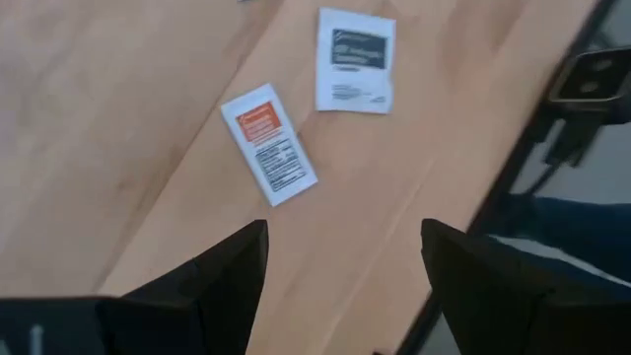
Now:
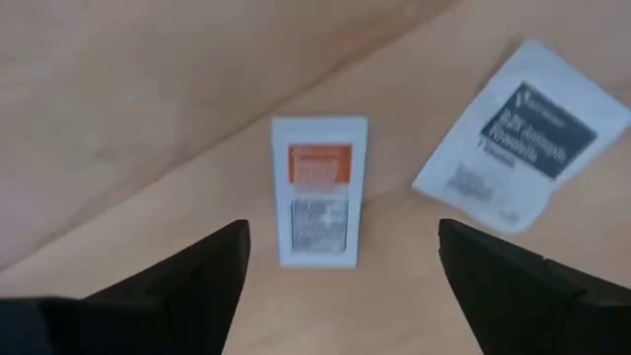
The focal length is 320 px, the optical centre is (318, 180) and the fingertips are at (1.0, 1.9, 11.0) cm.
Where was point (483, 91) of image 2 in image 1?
[318, 42]
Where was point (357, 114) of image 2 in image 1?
[264, 83]
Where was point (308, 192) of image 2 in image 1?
[262, 142]
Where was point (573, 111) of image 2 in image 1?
[366, 31]
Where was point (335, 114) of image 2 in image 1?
[252, 88]
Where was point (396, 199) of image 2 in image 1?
[314, 121]
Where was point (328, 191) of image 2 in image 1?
[273, 136]
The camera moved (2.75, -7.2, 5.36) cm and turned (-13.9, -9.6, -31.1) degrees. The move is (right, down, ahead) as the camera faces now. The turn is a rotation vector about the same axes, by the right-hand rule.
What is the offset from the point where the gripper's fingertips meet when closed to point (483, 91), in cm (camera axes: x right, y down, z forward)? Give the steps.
Same point in image 1: (318, 42)
Lens distortion: small
Without the rotation = (318, 42) rotated by (13.9, 9.6, 31.1) degrees = (482, -26)
Disparity in y = -26 - 91 = -117 px
Pixels from centre = -26 - 180 = -206 px
Depth = (focal length * move down - pixels from centre * move ahead) / disparity = (320 * (-7.2) - (-206) * 5.36) / (-117) = (-2304 - (-1104.16)) / (-117) = -1199.84 / (-117) = 10.3 cm
Right of the camera = (x - centre x) * depth / focal length = (483 - 318) * 10.3 / 320 = 5.3 cm
Down from the camera = (y - centre y) * depth / focal length = (91 - 180) * 10.3 / 320 = -2.9 cm
From the fingertips = (right, down, depth) - fingertips = (5.3, -2.9, 10.3) - (1.0, 1.9, 11.0) = (4.3, -4.8, -0.7) cm
Between the fingers? no
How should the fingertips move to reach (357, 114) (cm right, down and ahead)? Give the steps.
Same point in image 1: (264, 83)
Lens distortion: small
Without the rotation = (264, 83) rotated by (13.9, 9.6, 31.1) degrees = (399, -8)
Disparity in y = -8 - 114 = -122 px
Pixels from centre = -8 - 180 = -188 px
Depth = (focal length * move down - pixels from centre * move ahead) / disparity = (320 * (-7.2) - (-188) * 5.36) / (-122) = (-2304 - (-1007.68)) / (-122) = -1296.32 / (-122) = 10.6 cm
Right of the camera = (x - centre x) * depth / focal length = (357 - 318) * 10.6 / 320 = 1.3 cm
Down from the camera = (y - centre y) * depth / focal length = (114 - 180) * 10.6 / 320 = -2.2 cm
From the fingertips = (right, down, depth) - fingertips = (1.3, -2.2, 10.6) - (1.0, 1.9, 11.0) = (0.3, -4.1, -0.4) cm
Between the fingers? no
